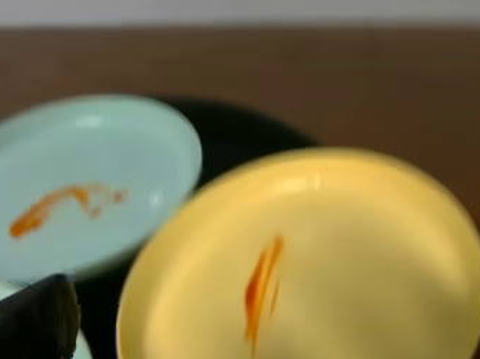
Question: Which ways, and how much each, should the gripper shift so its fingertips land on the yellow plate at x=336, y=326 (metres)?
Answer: Move the gripper 0.017 meters to the right, 0.108 meters down and 0.103 meters forward.

